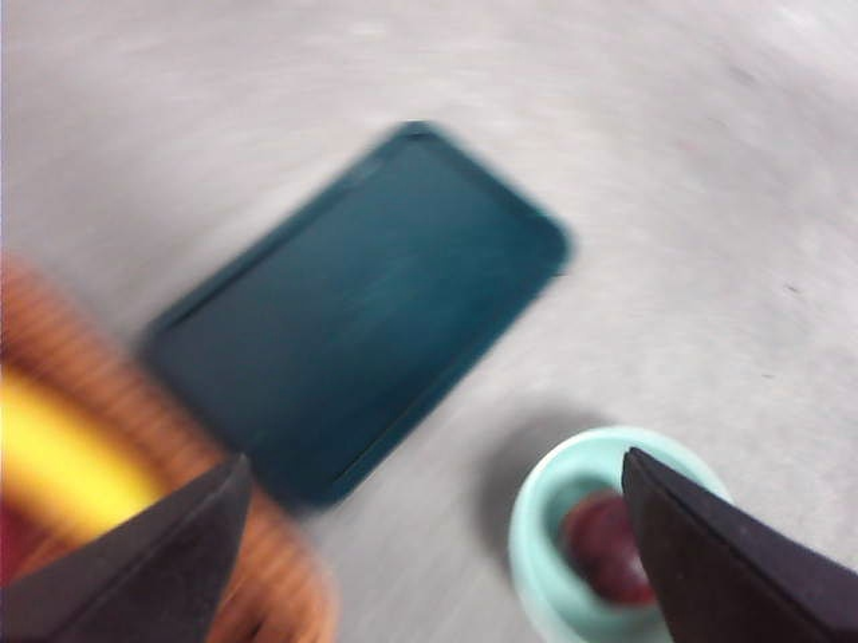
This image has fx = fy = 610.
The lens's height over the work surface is 38 centimeters.
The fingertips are 25 centimeters off the work surface.
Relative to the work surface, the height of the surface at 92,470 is 5 centimeters.
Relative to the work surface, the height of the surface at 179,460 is 6 centimeters.
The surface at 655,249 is 0 centimeters above the work surface.
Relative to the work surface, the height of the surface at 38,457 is 5 centimeters.
